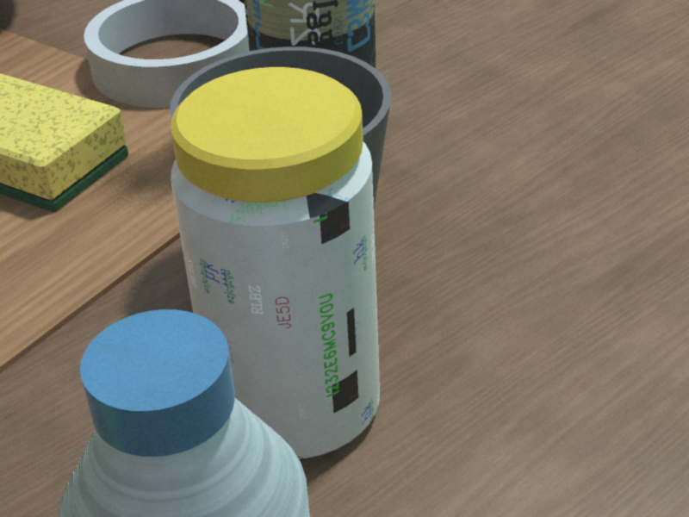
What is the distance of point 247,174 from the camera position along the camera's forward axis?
0.32 meters

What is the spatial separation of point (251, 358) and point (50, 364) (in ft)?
0.38

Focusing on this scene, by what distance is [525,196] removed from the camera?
1.694ft

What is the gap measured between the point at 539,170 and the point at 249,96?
223 millimetres

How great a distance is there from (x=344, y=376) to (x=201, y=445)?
5.78 inches

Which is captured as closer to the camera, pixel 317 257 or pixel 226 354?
pixel 226 354

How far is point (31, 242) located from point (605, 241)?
25.3 cm

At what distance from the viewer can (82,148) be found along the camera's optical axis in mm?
520

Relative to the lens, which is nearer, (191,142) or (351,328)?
(191,142)

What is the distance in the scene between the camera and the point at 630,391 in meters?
0.42

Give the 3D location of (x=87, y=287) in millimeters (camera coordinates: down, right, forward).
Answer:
(12, -108, 474)

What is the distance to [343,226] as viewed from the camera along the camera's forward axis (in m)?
0.34

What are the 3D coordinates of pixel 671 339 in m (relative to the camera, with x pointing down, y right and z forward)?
(0.032, 0.127, 0.437)

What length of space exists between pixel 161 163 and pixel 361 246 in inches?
8.68

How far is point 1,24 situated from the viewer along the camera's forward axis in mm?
681

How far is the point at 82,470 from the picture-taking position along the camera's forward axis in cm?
24.3

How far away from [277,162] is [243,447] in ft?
0.34

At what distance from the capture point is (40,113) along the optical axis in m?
0.54

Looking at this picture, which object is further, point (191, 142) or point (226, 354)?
point (191, 142)

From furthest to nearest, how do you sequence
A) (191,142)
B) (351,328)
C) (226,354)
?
(351,328), (191,142), (226,354)

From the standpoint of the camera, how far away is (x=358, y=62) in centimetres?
45.1

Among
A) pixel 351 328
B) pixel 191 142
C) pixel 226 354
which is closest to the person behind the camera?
pixel 226 354

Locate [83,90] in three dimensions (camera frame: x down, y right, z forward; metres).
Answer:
(-0.090, -0.141, 0.607)
